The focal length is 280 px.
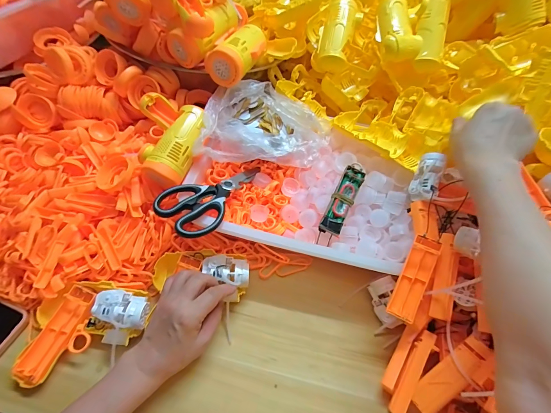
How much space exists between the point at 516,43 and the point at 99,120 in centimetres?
70.4

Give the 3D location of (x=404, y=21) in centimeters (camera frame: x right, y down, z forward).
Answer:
(22.9, -32.8, 49.9)

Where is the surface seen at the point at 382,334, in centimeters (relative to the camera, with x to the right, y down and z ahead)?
(15.6, 18.8, 41.1)

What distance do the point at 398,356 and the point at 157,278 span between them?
0.348m

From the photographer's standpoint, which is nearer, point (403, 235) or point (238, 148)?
point (403, 235)

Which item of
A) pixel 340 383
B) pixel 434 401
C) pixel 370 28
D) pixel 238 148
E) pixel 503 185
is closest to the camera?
pixel 503 185

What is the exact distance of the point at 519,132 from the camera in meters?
0.318

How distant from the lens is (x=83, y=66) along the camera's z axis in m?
0.480

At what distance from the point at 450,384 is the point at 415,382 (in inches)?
1.47

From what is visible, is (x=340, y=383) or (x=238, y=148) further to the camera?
(x=238, y=148)

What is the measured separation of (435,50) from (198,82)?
0.430 metres

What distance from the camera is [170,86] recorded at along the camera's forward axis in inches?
19.89

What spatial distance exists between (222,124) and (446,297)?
1.326 feet

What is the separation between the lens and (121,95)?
0.488 meters

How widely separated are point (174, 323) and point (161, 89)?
15.43 inches

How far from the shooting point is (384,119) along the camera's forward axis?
1.645ft

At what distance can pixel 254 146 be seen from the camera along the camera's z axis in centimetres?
44.0

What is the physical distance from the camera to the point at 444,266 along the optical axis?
14.18 inches

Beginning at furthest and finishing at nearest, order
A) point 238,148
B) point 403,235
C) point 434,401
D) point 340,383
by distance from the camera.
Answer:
point 238,148
point 403,235
point 340,383
point 434,401

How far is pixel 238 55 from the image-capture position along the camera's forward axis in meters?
0.431

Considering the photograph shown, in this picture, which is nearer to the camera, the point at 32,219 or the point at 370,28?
the point at 32,219

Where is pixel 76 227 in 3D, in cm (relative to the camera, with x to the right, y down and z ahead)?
(-28.2, 3.0, 39.9)

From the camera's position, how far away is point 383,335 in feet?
1.351
